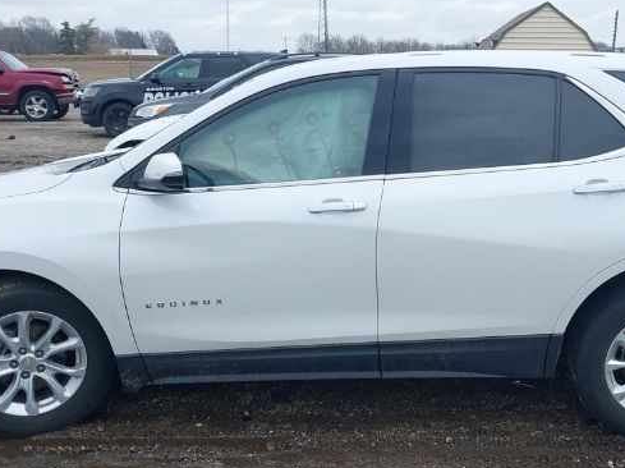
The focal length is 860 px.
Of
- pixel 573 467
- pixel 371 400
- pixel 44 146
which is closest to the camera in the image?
pixel 573 467

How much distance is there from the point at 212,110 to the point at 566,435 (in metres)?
2.38

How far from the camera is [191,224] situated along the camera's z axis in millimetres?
4081

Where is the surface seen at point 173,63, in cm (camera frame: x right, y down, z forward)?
(-287, -353, 1821)

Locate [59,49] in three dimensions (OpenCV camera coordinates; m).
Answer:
(-18.21, -13.31, 63.99)

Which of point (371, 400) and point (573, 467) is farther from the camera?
point (371, 400)

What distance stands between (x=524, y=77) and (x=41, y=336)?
2.67 meters

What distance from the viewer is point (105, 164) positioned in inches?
171

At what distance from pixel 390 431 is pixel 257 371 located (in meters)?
0.75

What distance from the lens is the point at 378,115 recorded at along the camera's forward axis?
420 centimetres

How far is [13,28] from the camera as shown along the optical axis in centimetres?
7150

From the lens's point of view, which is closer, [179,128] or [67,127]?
[179,128]

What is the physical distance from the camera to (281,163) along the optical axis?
4.19 m

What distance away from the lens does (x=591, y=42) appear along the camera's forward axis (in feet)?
76.3

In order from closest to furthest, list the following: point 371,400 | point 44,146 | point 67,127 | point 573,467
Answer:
1. point 573,467
2. point 371,400
3. point 44,146
4. point 67,127

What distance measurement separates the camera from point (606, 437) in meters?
4.17

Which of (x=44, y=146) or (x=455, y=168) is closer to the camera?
(x=455, y=168)

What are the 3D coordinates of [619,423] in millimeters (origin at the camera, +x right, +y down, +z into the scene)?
(1475, 912, 4051)

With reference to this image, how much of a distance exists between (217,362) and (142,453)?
56 centimetres

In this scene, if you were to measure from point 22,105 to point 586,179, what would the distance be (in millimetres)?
21380

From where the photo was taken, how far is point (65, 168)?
4.78 meters

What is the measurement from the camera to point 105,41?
75.6 meters

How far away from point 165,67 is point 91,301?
14.7 meters
